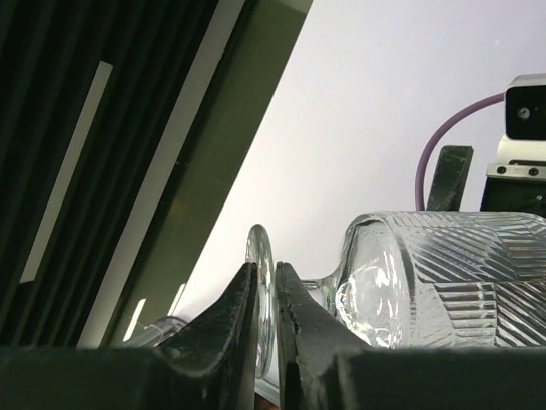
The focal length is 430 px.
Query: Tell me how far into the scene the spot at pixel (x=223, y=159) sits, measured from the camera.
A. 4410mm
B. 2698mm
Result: B.
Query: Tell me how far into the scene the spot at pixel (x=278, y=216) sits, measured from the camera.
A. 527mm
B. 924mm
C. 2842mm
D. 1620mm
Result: B.
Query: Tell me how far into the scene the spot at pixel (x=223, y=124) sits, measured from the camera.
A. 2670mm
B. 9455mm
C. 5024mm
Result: A.
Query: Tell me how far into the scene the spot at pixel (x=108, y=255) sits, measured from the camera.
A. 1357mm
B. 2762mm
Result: B.
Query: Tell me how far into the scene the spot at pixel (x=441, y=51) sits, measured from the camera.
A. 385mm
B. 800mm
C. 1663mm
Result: B.
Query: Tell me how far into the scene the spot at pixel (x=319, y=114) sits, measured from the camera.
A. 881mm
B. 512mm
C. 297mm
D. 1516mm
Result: A.
